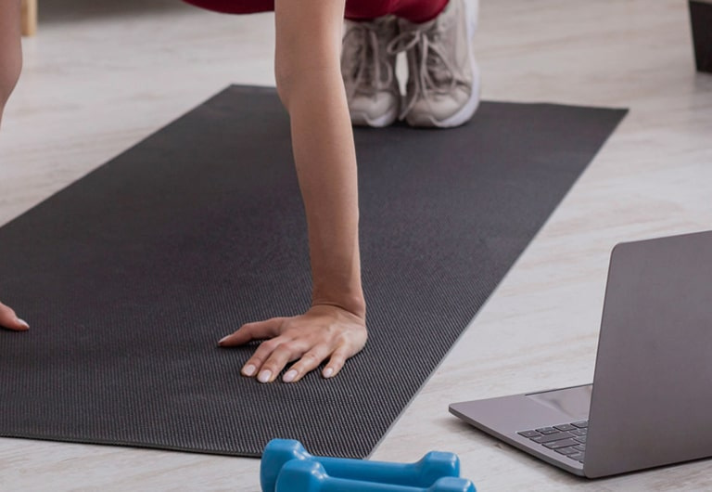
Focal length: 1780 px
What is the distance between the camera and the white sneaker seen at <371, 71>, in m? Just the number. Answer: 2.40
